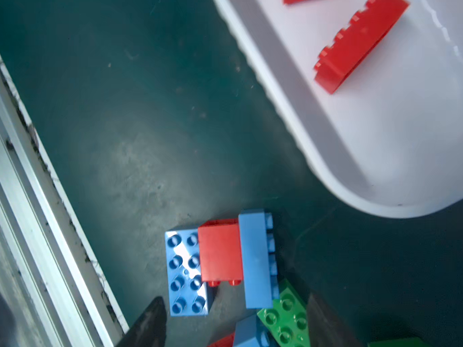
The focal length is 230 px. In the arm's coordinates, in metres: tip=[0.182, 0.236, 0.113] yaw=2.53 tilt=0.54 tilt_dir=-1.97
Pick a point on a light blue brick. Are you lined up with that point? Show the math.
Light blue brick: pixel (260, 287)
Spot straight below the gripper: (241, 257)
Gap right in the image ≈ 0.013 m
Gap up in the image ≈ -0.019 m
Image right, in the arm's axes = (cos(yaw), sin(yaw)) = (cos(2.53), sin(2.53)) = (-0.819, 0.574)
Image up, in the arm's axes = (-sin(yaw), cos(yaw)) = (-0.574, -0.819)
Move = gap right * image right + gap up * image up = 0.013 * (-0.819, 0.574) + (-0.019) * (-0.574, -0.819) = (0.000, 0.023) m
Goal = tip + move = (0.182, 0.236) + (0.000, 0.023) = (0.182, 0.259) m
Distance to move = sqrt(0.000^2 + 0.023^2) = 0.023 m
Lined up (within 0.02 m)? 0.023 >= 0.02, so no
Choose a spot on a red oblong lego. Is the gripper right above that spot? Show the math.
Red oblong lego: pixel (373, 21)
Spot straight below the gripper: (241, 257)
Gap right in the image ≈ 0.093 m
Gap up in the image ≈ 0.155 m
Image right, in the arm's axes = (cos(yaw), sin(yaw)) = (cos(2.53), sin(2.53)) = (-0.819, 0.574)
Image up, in the arm's axes = (-sin(yaw), cos(yaw)) = (-0.574, -0.819)
Move = gap right * image right + gap up * image up = 0.093 * (-0.819, 0.574) + 0.155 * (-0.574, -0.819) = (-0.165, -0.074) m
Goal = tip + move = (0.182, 0.236) + (-0.165, -0.074) = (0.017, 0.162) m
Distance to move = sqrt((-0.165)^2 + (-0.074)^2) = 0.181 m
Lined up (within 0.02 m)? 0.181 >= 0.02, so no
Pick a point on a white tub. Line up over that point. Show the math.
White tub: pixel (438, 117)
Spot straight below the gripper: (241, 257)
Gap right in the image ≈ 0.153 m
Gap up in the image ≈ 0.099 m
Image right, in the arm's axes = (cos(yaw), sin(yaw)) = (cos(2.53), sin(2.53)) = (-0.819, 0.574)
Image up, in the arm's axes = (-sin(yaw), cos(yaw)) = (-0.574, -0.819)
Move = gap right * image right + gap up * image up = 0.153 * (-0.819, 0.574) + 0.099 * (-0.574, -0.819) = (-0.182, 0.007) m
Goal = tip + move = (0.182, 0.236) + (-0.182, 0.007) = (0.000, 0.243) m
Distance to move = sqrt((-0.182)^2 + 0.007^2) = 0.182 m
Lined up to begin with (within 0.02 m)? 0.182 >= 0.02, so no
